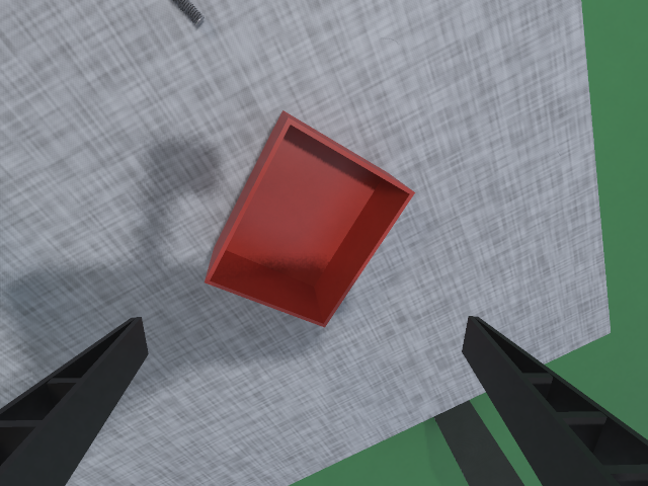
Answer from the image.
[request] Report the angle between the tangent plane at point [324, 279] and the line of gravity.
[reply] ~1 deg.
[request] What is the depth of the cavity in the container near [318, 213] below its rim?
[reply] ~4.0 centimetres.
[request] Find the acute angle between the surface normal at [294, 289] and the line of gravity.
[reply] ~90 deg.
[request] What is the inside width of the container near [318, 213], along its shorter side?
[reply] ~6.8 centimetres.
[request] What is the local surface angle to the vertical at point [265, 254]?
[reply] ~90 deg.
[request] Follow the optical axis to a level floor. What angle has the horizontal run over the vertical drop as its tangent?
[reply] ~27 deg.
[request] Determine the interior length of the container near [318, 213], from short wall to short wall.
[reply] ~8.6 centimetres.
